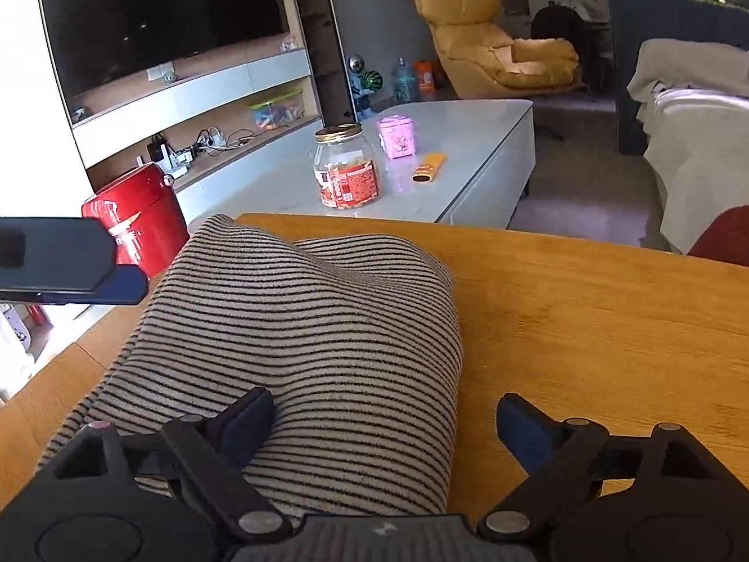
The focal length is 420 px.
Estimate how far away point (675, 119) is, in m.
0.91
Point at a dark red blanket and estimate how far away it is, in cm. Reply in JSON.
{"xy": [737, 242], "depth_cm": 38.4}
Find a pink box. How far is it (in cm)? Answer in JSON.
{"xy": [396, 130], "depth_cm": 90.2}
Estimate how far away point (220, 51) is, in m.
1.98
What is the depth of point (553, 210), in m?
1.43
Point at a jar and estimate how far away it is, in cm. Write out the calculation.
Position in the image: (346, 156)
Endpoints: (313, 168), (375, 164)
Apparent size = sqrt((375 - 313)**2 + (168 - 164)**2) = 62 px
Physical size ~ 10.9 cm
Depth = focal length * physical size / apparent size = 420 * 10.9 / 62 = 73.8 cm
